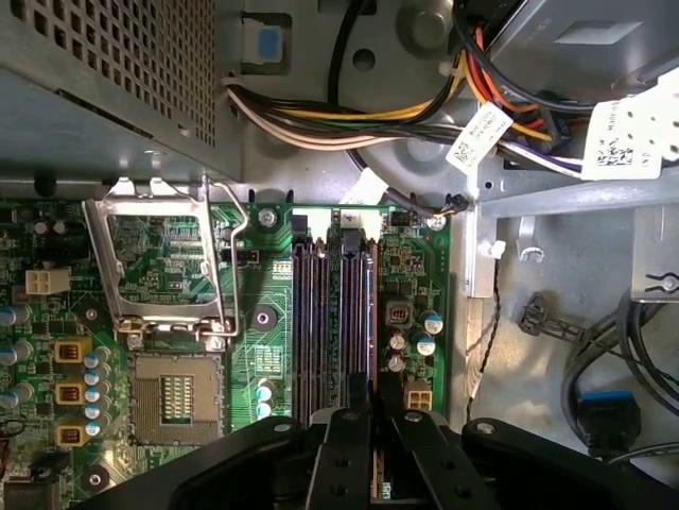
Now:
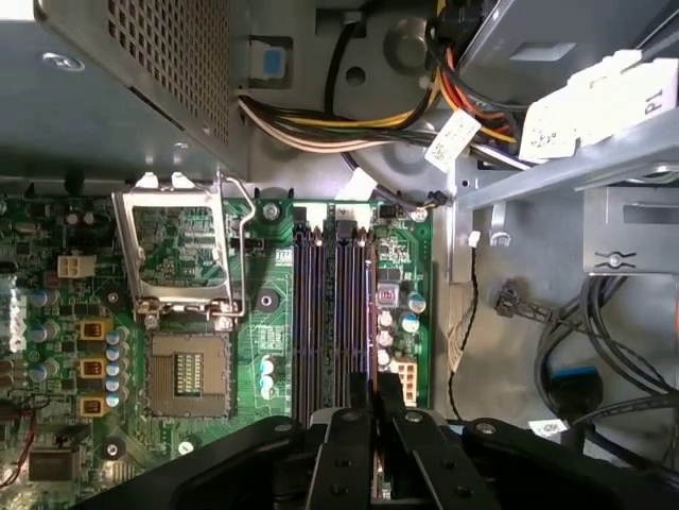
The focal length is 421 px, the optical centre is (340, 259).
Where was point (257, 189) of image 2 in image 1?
[251, 191]
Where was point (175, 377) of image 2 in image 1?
[162, 402]
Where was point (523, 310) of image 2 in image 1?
[551, 328]
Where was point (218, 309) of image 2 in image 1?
[208, 328]
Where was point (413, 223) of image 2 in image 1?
[429, 232]
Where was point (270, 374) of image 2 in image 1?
[267, 401]
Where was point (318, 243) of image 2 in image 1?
[321, 255]
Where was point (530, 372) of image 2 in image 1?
[556, 395]
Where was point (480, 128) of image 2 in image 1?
[511, 124]
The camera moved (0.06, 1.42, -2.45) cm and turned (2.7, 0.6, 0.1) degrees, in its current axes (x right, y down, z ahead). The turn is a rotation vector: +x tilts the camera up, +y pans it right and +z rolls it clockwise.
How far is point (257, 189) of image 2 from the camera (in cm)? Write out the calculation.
Match in image 1: (251, 191)
Lens distortion: small
Corrected for the turn = (251, 191) rotated by (-2.7, -0.6, -0.1) degrees = (247, 211)
Disparity in y = 211 − 189 = 22 px
Pixels from centre = 211 − 259 = -48 px
Depth = (focal length × move down − pixels from centre × move ahead) / disparity = (421 × 1.42 − (-48) × (-2.45)) / 22 = (597.82 − 117.6) / 22 = 480.22 / 22 = 21.8 cm
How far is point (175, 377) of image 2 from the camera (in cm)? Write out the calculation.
Match in image 1: (162, 402)
Lens distortion: small
Corrected for the turn = (162, 402) rotated by (-2.7, -0.6, -0.1) degrees = (154, 426)
Disparity in y = 426 − 377 = 49 px
Pixels from centre = 426 − 259 = 167 px
Depth = (focal length × move down − pixels from centre × move ahead) / disparity = (421 × 1.42 − 167 × (-2.45)) / 49 = (597.82 − (-409.15)) / 49 = 1006.97 / 49 = 20.6 cm
